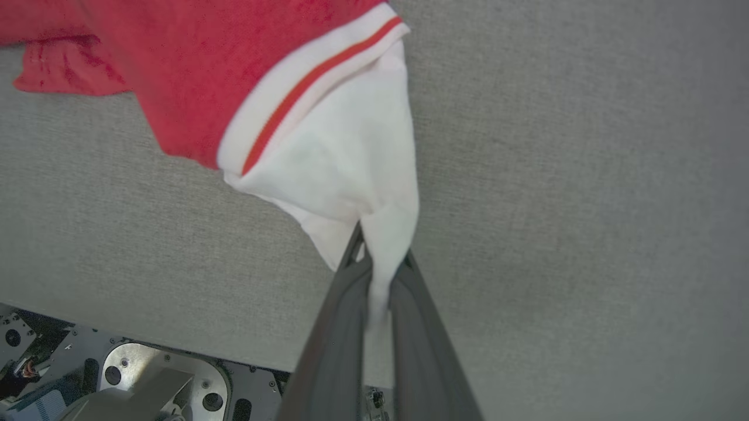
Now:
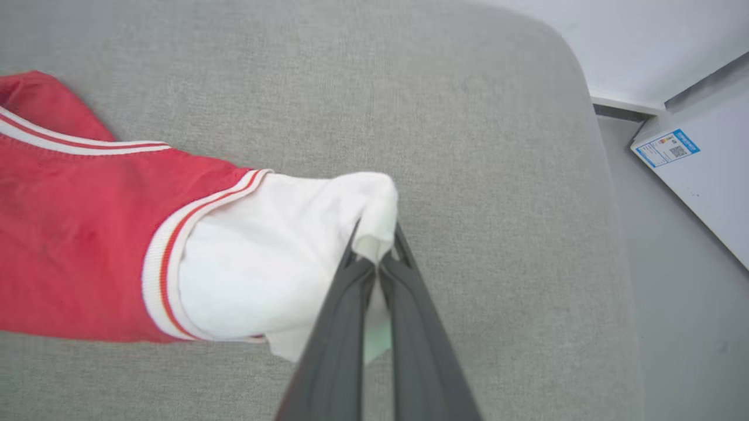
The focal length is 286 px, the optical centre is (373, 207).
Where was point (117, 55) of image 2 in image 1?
out of view
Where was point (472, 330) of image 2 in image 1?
[637, 211]
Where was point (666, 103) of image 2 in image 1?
out of view
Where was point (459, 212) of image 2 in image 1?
[657, 56]
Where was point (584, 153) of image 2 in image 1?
out of view
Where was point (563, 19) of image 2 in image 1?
out of view
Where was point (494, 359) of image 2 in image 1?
[651, 250]
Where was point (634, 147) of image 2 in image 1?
out of view
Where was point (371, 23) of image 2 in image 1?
out of view
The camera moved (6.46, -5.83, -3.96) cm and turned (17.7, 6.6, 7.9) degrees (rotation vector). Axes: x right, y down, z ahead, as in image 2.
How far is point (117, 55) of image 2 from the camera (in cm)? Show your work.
Same point in image 1: out of view, so can't triangulate
Depth: about 23.4 cm
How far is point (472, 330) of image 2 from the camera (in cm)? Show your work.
Same point in image 1: (637, 211)
Lens distortion: too large to triangulate
Depth: about 21.5 cm
